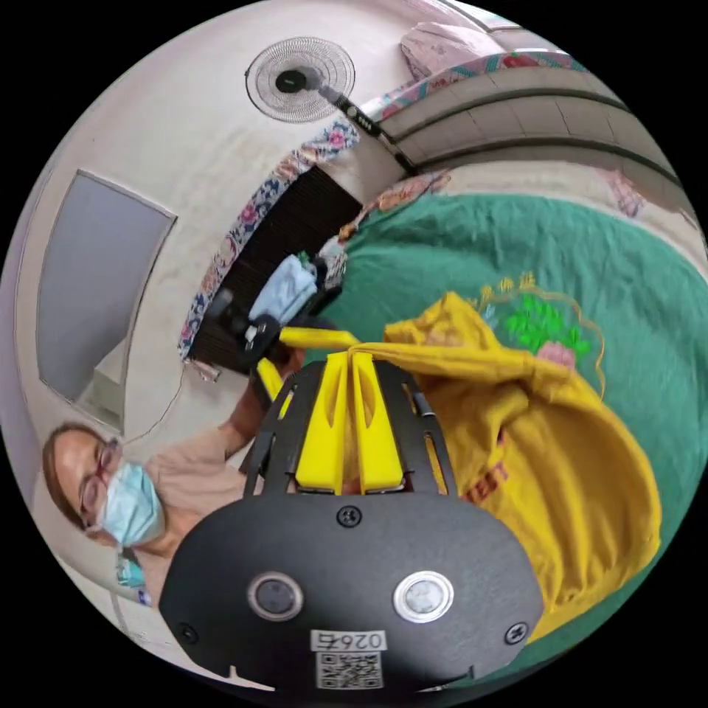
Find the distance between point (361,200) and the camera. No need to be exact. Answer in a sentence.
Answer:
I'd say 137 centimeters.
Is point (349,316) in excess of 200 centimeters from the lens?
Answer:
no
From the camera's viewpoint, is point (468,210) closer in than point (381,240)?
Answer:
yes
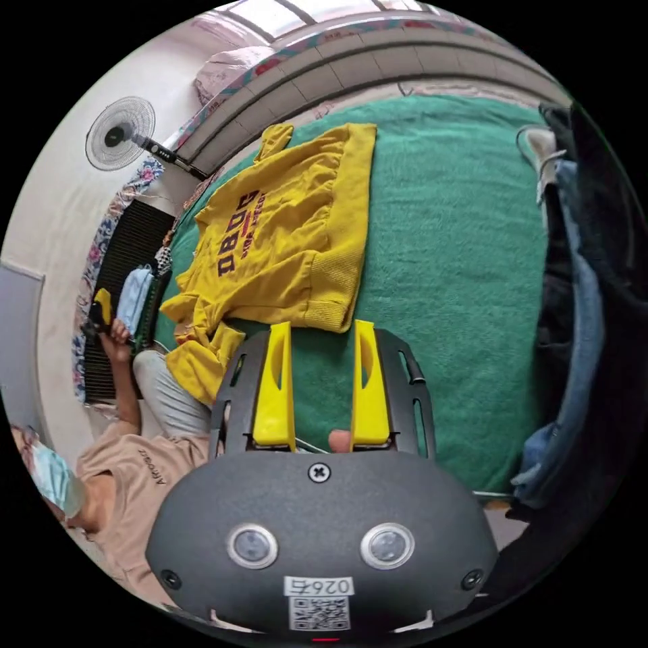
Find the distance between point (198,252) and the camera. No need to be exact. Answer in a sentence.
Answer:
I'd say 63 centimeters.
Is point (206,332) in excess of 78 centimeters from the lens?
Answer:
no
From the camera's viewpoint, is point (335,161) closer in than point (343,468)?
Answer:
no
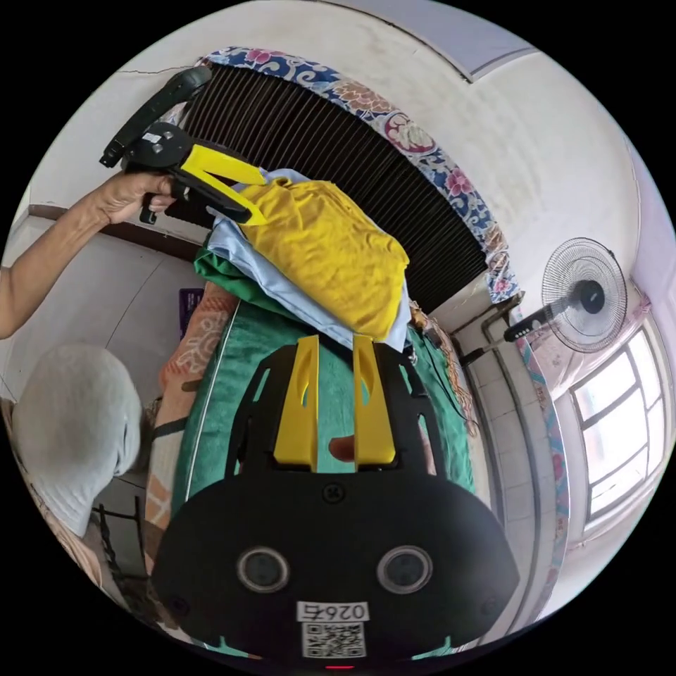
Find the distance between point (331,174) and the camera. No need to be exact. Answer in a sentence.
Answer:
I'd say 70 centimeters.
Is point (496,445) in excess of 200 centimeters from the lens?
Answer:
no
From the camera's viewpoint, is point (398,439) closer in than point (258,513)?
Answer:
no
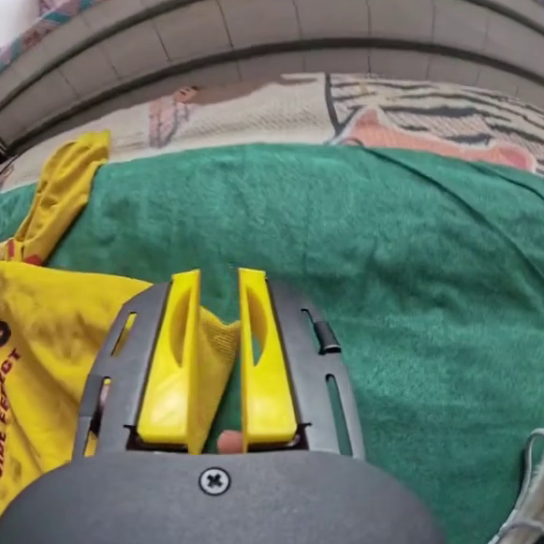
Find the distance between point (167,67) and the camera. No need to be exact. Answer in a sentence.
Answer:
I'd say 97 centimeters.
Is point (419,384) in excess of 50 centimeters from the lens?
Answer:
no
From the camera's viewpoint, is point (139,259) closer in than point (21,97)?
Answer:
yes
